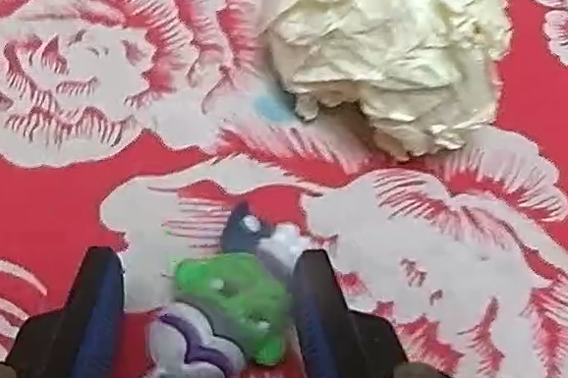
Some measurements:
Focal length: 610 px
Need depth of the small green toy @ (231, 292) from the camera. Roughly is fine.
4 inches

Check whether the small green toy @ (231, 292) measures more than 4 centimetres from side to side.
No

